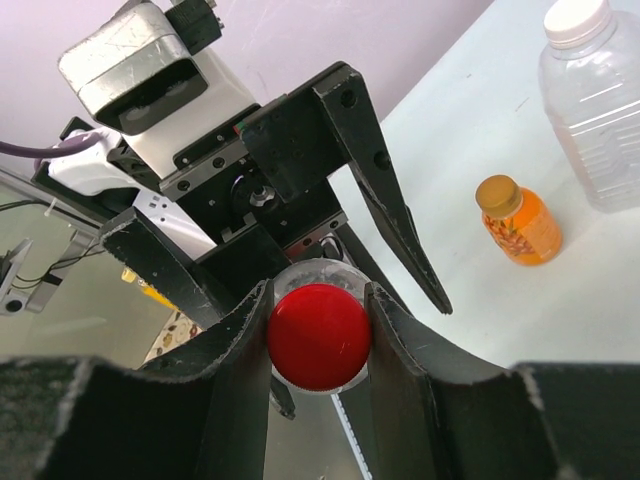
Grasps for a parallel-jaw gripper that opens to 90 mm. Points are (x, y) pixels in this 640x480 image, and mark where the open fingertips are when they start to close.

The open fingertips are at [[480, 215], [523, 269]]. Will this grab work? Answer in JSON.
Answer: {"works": false, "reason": "slips"}

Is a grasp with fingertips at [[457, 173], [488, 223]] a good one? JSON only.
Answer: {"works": false, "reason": "finger_hits_object"}

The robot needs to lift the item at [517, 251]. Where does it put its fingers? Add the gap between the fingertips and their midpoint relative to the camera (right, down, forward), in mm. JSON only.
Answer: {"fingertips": [[479, 229], [541, 189]], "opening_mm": 69, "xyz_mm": [189, -33, 398]}

